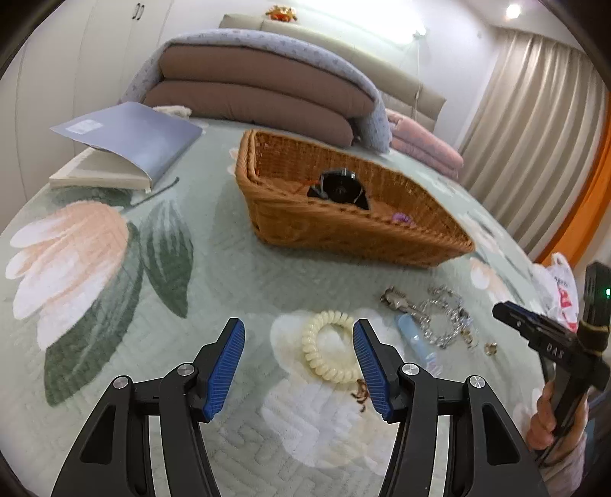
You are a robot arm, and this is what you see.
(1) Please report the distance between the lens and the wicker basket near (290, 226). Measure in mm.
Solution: about 180mm
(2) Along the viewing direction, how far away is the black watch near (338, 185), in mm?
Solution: about 246mm
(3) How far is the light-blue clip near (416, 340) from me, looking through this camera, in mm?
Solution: about 170mm
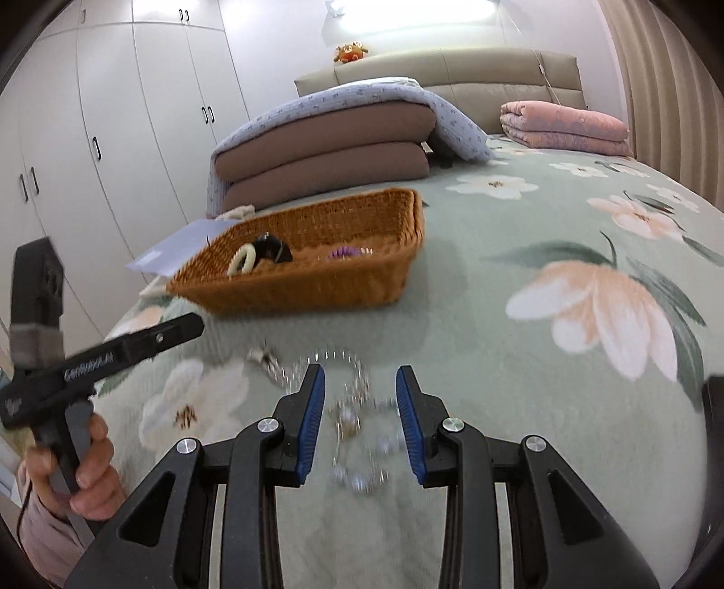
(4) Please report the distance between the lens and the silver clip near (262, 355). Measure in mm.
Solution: about 226mm
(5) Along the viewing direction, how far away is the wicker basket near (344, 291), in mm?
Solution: about 231mm
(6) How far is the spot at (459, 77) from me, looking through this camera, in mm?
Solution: about 1156mm
